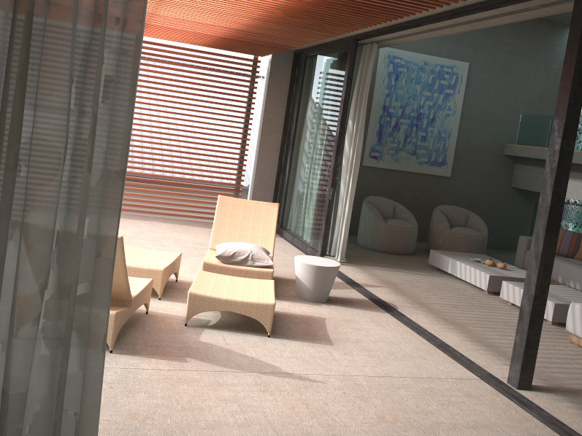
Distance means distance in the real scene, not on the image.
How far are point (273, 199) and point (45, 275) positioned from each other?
8.93 metres

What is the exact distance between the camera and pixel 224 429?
3.57 meters

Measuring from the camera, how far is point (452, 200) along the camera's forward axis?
11.8m

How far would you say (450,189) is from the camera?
11.7 m

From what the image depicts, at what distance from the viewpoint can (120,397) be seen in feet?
12.3

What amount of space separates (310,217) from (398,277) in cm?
151

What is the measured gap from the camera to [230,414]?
376 centimetres

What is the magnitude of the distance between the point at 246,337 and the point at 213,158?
9.39 metres

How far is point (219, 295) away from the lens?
16.9 ft

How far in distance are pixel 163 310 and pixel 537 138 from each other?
8255 millimetres

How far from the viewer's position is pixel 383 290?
291 inches

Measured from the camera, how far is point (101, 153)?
1941 millimetres

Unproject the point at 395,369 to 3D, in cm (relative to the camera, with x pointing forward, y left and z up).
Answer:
(494, -78, -113)

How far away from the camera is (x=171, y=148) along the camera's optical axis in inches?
553

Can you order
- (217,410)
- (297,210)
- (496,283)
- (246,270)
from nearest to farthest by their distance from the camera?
(217,410), (246,270), (496,283), (297,210)

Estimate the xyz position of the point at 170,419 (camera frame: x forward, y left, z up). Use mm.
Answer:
(3584, 660, -1102)

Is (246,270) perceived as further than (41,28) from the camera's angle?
Yes

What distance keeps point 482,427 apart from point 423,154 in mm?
7764

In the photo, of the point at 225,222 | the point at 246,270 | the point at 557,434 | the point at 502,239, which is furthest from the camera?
the point at 502,239

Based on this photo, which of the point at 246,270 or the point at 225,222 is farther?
the point at 225,222

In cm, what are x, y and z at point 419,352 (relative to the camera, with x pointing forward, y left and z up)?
(543, -106, -111)

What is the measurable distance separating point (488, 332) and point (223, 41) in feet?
17.6

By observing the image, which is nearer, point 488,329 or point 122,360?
point 122,360
